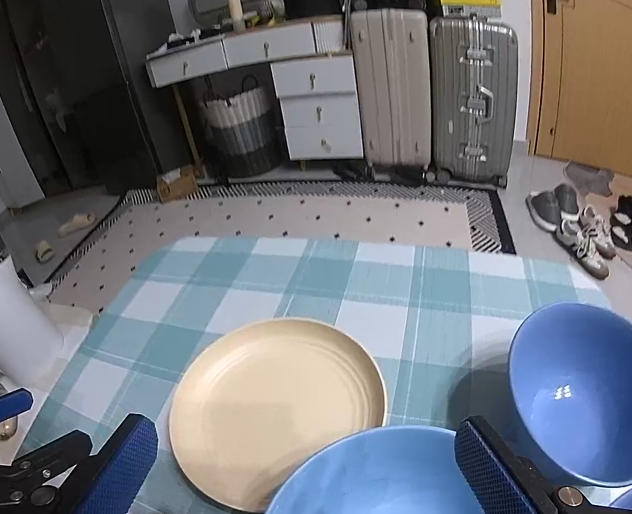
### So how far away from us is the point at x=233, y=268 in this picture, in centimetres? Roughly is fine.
55 cm.

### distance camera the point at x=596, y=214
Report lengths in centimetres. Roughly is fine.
I'd say 126 cm.

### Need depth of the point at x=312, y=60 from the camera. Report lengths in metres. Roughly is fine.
Depth: 1.48 m.

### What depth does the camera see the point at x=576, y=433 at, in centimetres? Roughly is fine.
It's roughly 25 cm from the lens.

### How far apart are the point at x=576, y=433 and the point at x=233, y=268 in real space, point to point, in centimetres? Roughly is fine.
About 50 cm.

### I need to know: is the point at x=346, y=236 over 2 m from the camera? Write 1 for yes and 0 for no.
0

